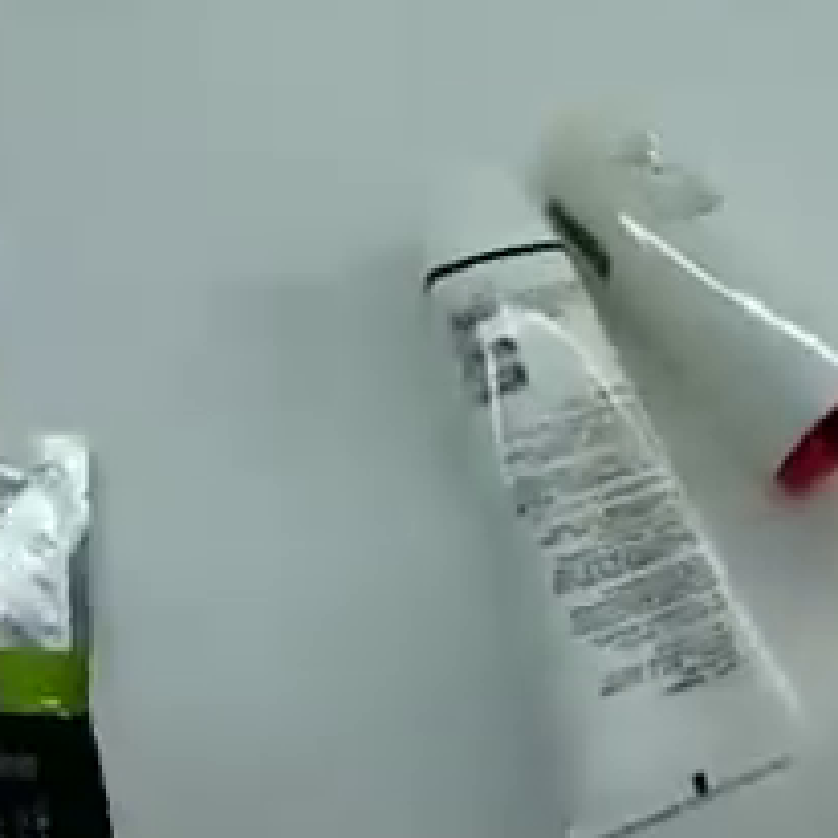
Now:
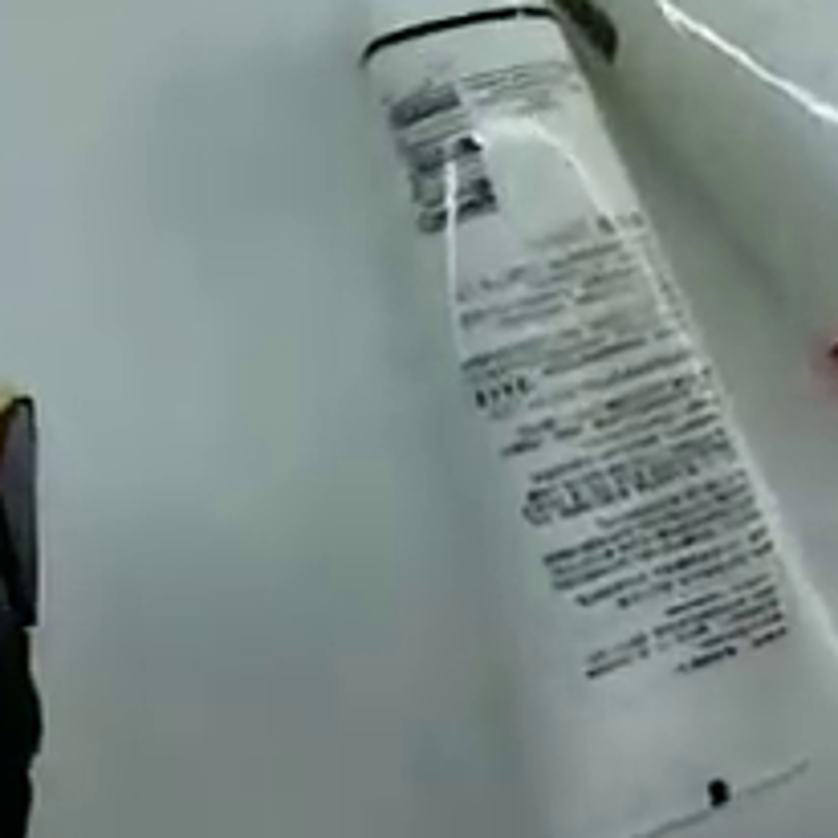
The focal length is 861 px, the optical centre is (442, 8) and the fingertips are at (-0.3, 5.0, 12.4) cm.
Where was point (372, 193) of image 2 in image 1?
[432, 387]
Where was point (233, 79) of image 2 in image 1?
[318, 295]
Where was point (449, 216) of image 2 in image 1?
[492, 392]
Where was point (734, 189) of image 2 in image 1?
[694, 366]
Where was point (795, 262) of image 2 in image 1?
[738, 416]
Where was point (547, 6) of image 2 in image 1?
[559, 240]
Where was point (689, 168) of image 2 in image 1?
[663, 352]
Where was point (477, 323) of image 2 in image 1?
[517, 460]
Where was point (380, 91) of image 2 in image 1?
[440, 306]
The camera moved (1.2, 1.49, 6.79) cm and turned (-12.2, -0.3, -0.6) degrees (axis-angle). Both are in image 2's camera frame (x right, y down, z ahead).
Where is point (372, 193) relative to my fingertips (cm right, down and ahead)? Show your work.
Same point in image 1: (432, 387)
Lens distortion: significant, but it mostly cancels in the depth
Corrected for the turn = (432, 387) rotated by (12.2, 0.3, 0.6) degrees = (434, 184)
Shift in x = 434 - 372 = 62 px
Pixels from centre = 434 - 442 = -8 px
Depth = (focal length * move right - pixels from centre * move ahead) / shift = (861 * 1.2 - (-8) * 6.79) / 62 = (1033.2 - (-54.32)) / 62 = 1087.52 / 62 = 17.5 cm
Right of the camera = (x - centre x) * depth / focal length = (372 - 442) * 17.5 / 861 = -1.4 cm
Down from the camera = (y - centre y) * depth / focal length = (193 - 8) * 17.5 / 861 = 3.8 cm
Offset = (right, down, depth) - fingertips = (-1.4, 3.8, 17.5) - (-0.3, 5.0, 12.4) = (-1.1, -1.2, 5.1) cm
Between the fingers? no
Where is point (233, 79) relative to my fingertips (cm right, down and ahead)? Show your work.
Same point in image 1: (318, 295)
Lens distortion: small
Corrected for the turn = (318, 295) rotated by (12.2, 0.3, 0.6) degrees = (326, 101)
Shift in x = 326 - 233 = 93 px
Pixels from centre = 326 - 442 = -116 px
Depth = (focal length * move right - pixels from centre * move ahead) / shift = (861 * 1.2 - (-116) * 6.79) / 93 = (1033.2 - (-787.64)) / 93 = 1820.84 / 93 = 19.6 cm
Right of the camera = (x - centre x) * depth / focal length = (233 - 442) * 19.6 / 861 = -4.8 cm
Down from the camera = (y - centre y) * depth / focal length = (79 - 8) * 19.6 / 861 = 1.6 cm
Offset = (right, down, depth) - fingertips = (-4.8, 1.6, 19.6) - (-0.3, 5.0, 12.4) = (-4.5, -3.4, 7.2) cm
Between the fingers? no
